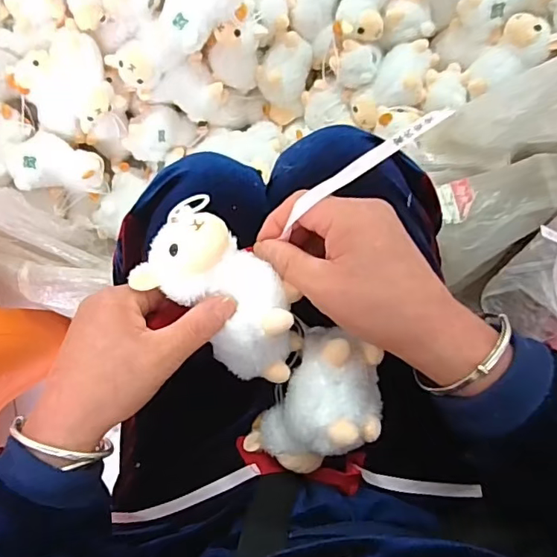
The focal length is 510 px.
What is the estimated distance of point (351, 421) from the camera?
1.139 ft

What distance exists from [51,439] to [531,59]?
0.668 m

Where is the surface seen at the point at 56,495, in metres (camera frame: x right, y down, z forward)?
(-0.131, 0.128, 0.278)

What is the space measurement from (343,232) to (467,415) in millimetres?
134

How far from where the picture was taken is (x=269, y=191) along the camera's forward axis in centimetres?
42.2

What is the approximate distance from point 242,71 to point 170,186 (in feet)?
1.274

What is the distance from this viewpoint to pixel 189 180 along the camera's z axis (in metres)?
0.395

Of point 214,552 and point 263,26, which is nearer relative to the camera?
point 214,552

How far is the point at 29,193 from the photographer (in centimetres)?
69.2

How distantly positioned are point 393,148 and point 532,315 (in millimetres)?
338

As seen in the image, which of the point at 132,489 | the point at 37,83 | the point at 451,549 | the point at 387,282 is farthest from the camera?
the point at 37,83

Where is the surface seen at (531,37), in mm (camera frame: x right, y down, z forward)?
(283, -271, 659)

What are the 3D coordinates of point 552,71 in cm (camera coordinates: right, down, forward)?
(24.6, -18.7, 52.8)

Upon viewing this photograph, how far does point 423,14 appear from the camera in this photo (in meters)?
0.700

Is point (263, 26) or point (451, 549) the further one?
point (263, 26)

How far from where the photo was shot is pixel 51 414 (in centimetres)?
28.8

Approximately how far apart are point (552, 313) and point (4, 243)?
0.641m

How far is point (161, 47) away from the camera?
2.170 ft

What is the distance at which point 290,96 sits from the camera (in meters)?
0.739

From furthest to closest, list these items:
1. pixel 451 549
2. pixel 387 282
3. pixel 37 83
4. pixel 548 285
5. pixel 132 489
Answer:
pixel 37 83 → pixel 548 285 → pixel 132 489 → pixel 451 549 → pixel 387 282

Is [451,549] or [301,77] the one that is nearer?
[451,549]

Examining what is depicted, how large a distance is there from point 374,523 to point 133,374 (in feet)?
0.670

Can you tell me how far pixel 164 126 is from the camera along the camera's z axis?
73.3cm
